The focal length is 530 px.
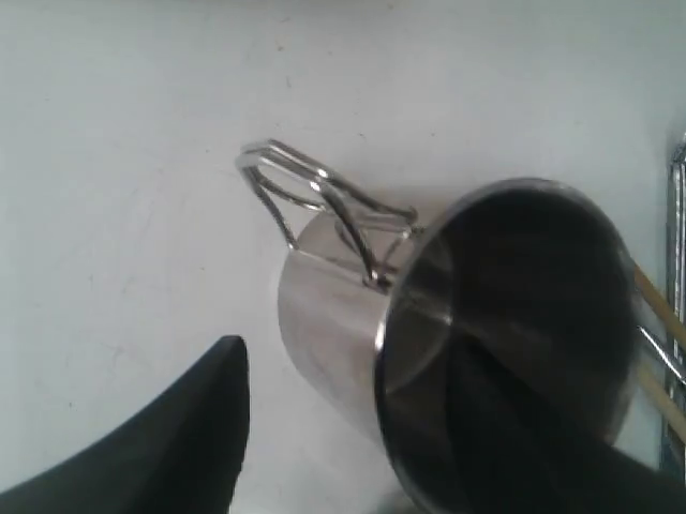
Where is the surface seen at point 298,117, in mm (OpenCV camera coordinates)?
(-16, -44, 199)

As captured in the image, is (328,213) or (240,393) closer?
(240,393)

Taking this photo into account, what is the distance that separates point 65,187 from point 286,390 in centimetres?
10.4

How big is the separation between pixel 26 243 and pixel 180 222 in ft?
0.148

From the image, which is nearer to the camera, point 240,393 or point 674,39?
point 240,393

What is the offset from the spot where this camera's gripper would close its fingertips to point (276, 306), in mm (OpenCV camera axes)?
(-26, -4, 77)

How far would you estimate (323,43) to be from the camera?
0.203 meters

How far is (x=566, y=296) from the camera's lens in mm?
169

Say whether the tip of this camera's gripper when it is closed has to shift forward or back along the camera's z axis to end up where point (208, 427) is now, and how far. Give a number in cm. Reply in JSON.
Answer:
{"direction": "back", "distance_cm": 3.2}

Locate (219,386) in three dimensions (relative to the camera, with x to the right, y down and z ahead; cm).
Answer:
(-2.1, 2.7, 9.3)

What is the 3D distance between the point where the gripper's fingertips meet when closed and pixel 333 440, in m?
0.102

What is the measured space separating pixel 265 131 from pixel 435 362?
0.112m

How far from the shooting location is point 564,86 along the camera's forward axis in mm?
256

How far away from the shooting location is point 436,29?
226mm

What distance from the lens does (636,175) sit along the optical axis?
28.1 cm

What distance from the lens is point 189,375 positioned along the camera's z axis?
96 millimetres

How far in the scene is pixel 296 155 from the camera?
197 millimetres

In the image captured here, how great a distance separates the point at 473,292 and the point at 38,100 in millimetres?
160

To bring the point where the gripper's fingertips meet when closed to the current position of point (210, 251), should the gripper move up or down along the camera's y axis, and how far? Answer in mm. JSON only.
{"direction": "up", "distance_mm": 26}

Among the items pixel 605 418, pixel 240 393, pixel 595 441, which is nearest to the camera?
pixel 595 441

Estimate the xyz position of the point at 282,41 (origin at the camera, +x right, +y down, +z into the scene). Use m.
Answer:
(-0.022, -0.071, 0.196)

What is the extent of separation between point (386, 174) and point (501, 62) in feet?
0.256

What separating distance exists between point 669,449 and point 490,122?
19.4 cm

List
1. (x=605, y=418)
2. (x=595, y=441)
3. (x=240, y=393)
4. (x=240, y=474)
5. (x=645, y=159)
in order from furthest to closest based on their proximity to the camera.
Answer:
(x=645, y=159), (x=240, y=474), (x=605, y=418), (x=240, y=393), (x=595, y=441)

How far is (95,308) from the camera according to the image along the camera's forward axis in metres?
0.169

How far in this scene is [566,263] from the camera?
0.166m

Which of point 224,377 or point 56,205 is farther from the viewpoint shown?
point 56,205
